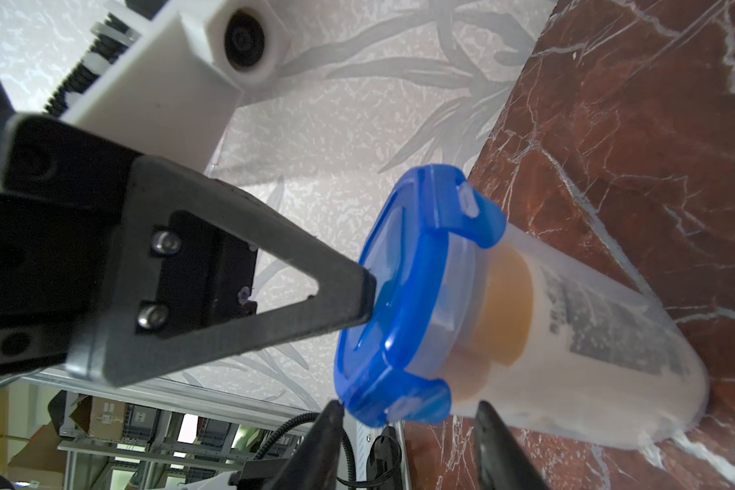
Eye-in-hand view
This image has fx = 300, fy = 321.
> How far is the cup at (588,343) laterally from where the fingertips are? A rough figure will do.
64 mm right
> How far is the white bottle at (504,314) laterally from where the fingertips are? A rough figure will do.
30 mm right
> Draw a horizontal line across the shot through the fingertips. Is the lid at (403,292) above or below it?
above
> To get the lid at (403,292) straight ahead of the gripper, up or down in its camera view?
up
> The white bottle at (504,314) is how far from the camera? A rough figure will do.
92 mm
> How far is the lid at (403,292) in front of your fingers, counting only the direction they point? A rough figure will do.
9 mm
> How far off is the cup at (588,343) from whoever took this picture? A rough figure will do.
105 mm
